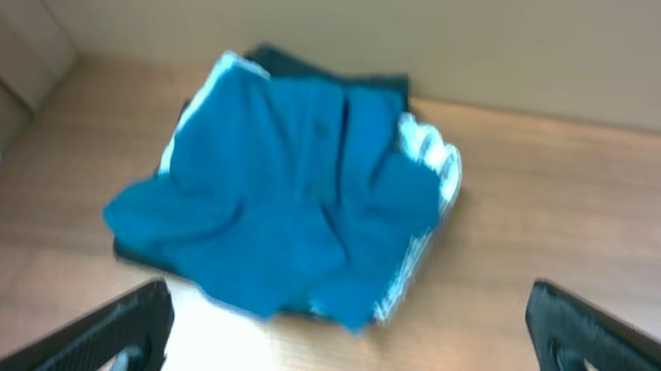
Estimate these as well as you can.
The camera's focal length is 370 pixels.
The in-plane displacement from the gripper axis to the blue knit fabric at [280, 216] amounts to 56 mm left and 87 mm down.
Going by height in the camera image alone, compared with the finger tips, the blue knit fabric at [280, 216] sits higher.
